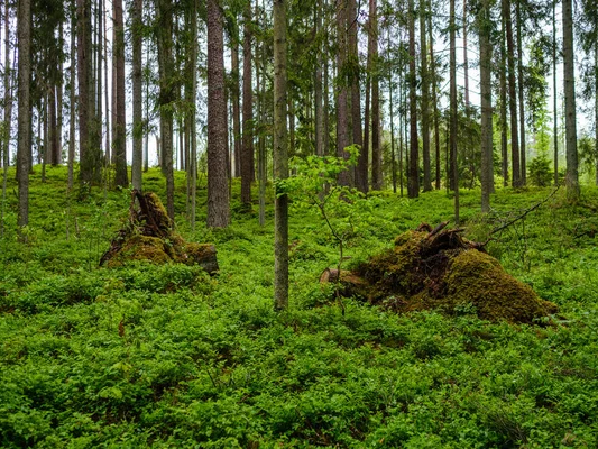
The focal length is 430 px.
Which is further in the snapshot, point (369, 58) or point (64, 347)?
point (369, 58)

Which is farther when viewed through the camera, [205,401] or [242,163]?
[242,163]

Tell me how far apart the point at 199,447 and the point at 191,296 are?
388cm

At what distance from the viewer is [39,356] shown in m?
4.42

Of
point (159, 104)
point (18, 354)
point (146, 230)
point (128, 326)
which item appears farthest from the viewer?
point (159, 104)

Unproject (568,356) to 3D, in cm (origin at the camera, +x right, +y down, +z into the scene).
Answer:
(293, 144, 462)

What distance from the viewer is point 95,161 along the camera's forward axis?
17.4m

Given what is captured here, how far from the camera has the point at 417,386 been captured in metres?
3.97

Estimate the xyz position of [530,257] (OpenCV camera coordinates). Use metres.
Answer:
(5.28, 0.76, 9.69)

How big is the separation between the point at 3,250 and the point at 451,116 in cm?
1348

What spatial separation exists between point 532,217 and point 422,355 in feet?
34.9

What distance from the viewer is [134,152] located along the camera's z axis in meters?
13.8

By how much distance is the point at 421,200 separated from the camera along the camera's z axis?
19.5m

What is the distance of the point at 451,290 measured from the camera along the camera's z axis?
21.5 feet

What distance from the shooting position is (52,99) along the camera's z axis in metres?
25.1

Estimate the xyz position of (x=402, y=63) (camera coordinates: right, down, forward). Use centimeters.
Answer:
(358, -558, 1474)

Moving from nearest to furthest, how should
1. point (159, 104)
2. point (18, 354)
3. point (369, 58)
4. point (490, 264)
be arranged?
point (18, 354) → point (490, 264) → point (159, 104) → point (369, 58)

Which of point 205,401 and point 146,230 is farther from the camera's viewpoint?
point 146,230

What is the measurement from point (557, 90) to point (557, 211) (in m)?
13.0

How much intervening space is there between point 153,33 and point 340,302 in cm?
1199

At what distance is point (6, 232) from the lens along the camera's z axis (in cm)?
1189

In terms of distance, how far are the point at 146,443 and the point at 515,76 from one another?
21.1 metres

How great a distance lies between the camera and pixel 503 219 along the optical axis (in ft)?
31.1
